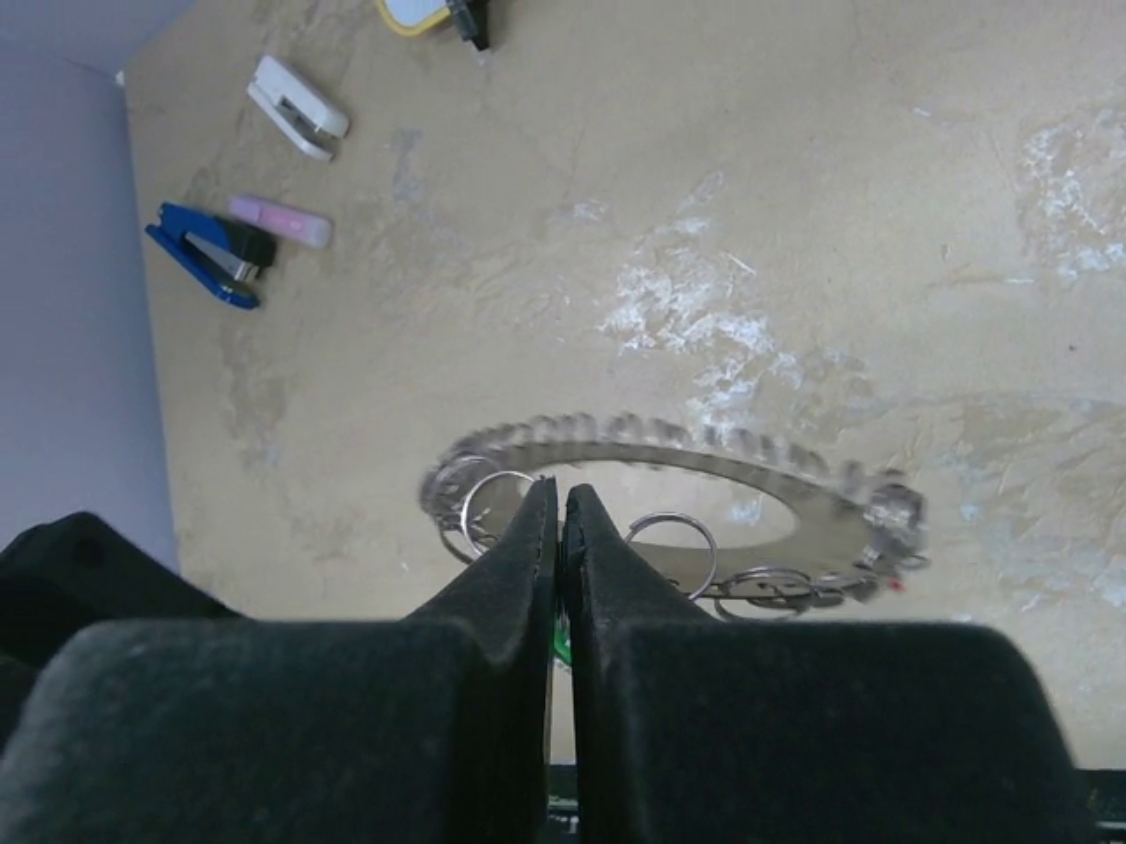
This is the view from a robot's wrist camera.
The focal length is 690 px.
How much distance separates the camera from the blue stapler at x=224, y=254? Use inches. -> 23.3 in
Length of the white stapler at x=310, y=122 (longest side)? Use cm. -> 9.0 cm
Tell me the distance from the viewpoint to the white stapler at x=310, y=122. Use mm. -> 538 mm
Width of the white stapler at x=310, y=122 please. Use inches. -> 1.7 in
